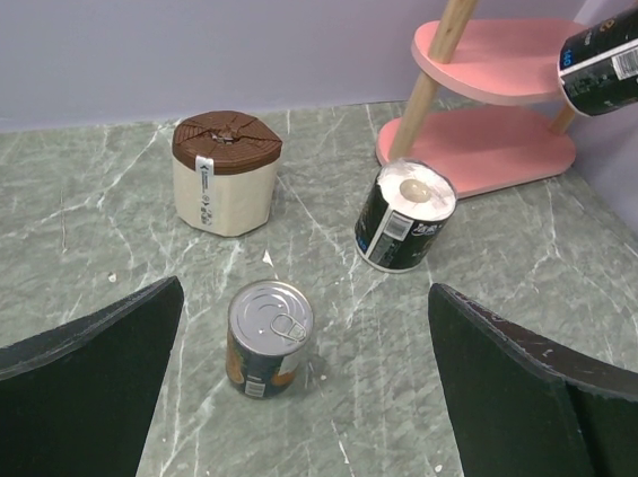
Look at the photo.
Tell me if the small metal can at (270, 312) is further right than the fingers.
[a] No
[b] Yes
[a] No
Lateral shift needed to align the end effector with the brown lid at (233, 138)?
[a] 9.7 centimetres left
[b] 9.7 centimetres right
[a] 9.7 centimetres left
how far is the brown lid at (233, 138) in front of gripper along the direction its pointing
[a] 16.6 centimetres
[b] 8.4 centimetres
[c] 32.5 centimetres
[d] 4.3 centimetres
[c] 32.5 centimetres
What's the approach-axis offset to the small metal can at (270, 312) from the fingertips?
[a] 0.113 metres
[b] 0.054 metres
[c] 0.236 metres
[a] 0.113 metres
